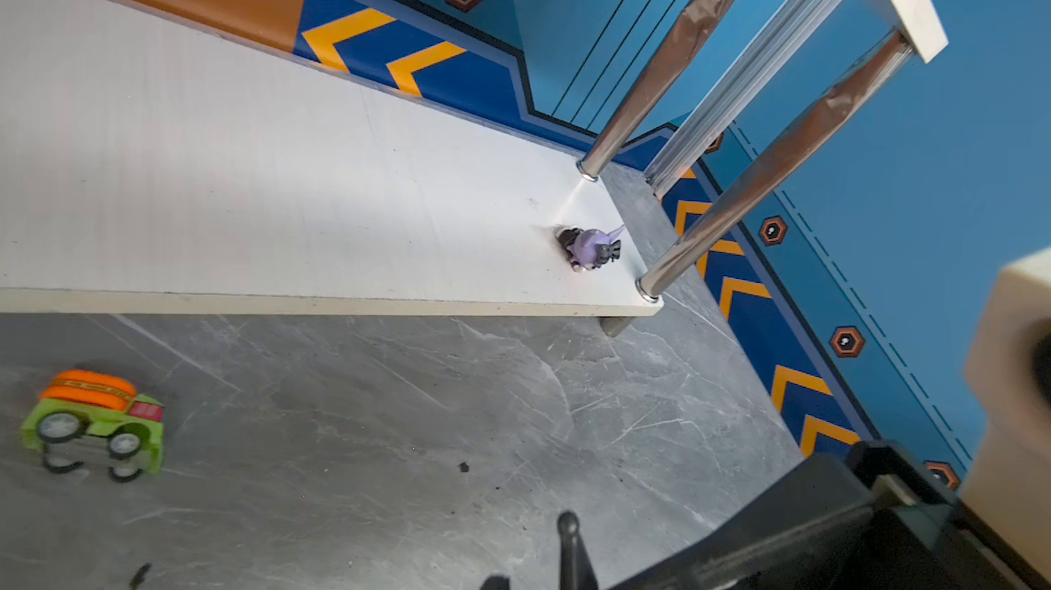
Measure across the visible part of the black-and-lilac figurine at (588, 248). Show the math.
Real size: about 5.0 cm
Opposite edges: (565, 250), (620, 246)
Size in pixels = sqrt((620 - 565)^2 + (250 - 246)^2) = 55 px
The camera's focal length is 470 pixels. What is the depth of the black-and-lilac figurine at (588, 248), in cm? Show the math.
Distance = focal length * real size / size in pixels = 470 * 5.0 / 55 = 42.7 cm
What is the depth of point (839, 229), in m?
0.688
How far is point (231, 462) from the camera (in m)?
0.252
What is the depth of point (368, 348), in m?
0.335
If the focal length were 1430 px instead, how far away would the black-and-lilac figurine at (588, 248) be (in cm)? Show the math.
Distance = focal length * real size / size in pixels = 1430 * 5.0 / 55 = 130.0 cm
